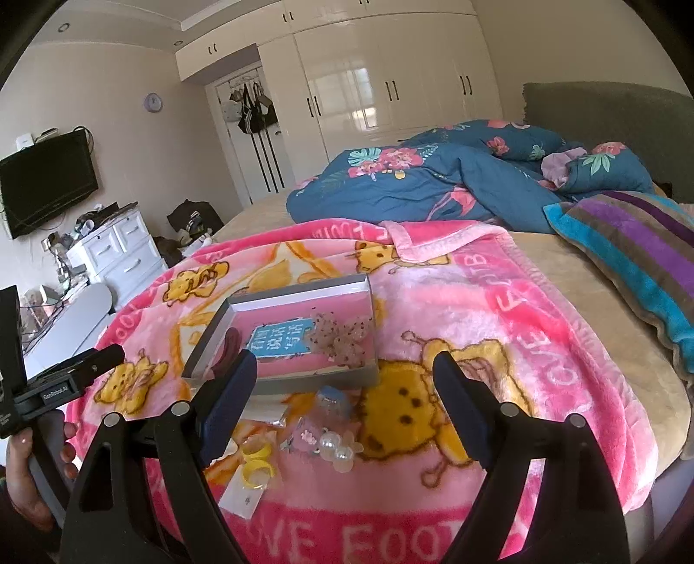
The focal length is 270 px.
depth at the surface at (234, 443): 27.4 centimetres
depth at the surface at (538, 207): 50.8 centimetres
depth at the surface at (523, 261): 45.3 centimetres
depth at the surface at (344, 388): 32.7 centimetres
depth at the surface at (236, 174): 318.7 centimetres
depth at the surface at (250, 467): 22.5 centimetres
